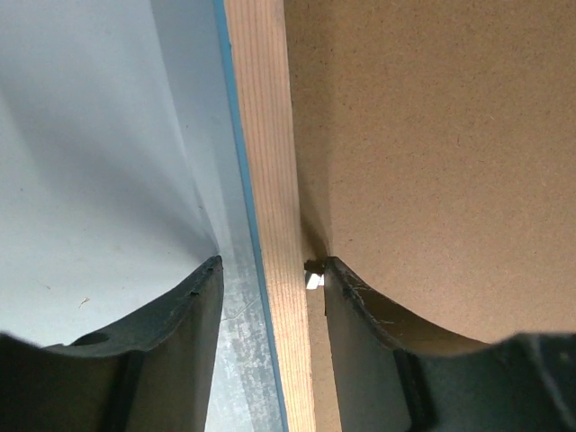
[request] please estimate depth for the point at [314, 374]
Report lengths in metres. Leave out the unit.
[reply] 0.189
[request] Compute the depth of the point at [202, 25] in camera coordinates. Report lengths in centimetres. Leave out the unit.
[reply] 10.5
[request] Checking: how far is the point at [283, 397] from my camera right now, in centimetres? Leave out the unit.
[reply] 19.3
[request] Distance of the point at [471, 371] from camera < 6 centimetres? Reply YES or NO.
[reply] YES.
